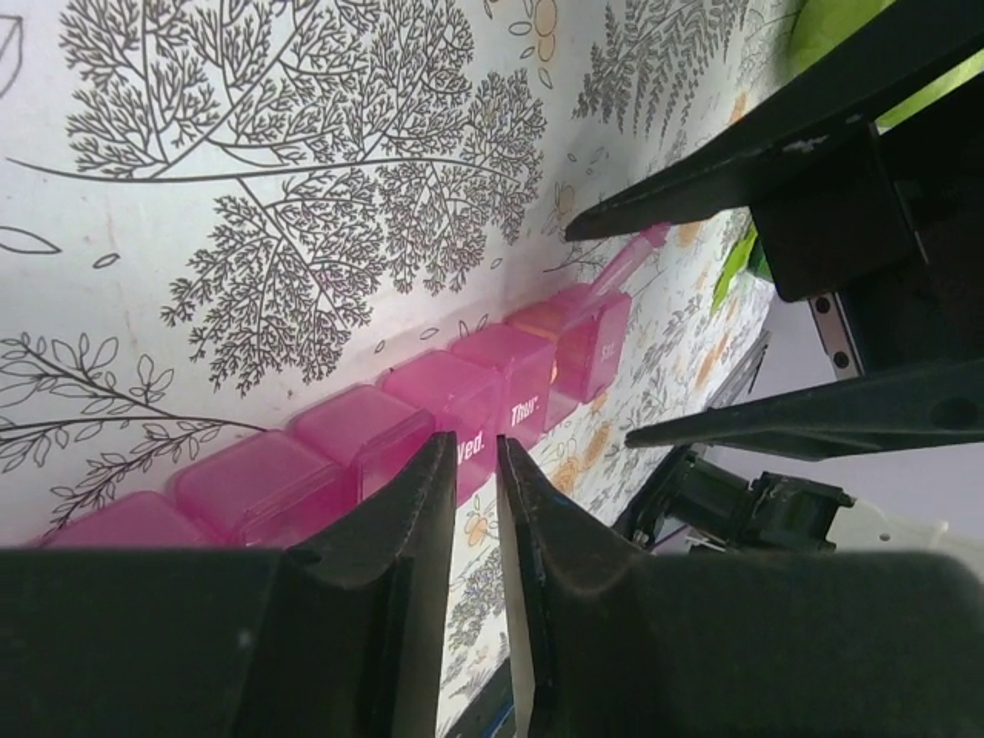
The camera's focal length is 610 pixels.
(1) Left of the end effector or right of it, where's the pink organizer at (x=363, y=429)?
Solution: left
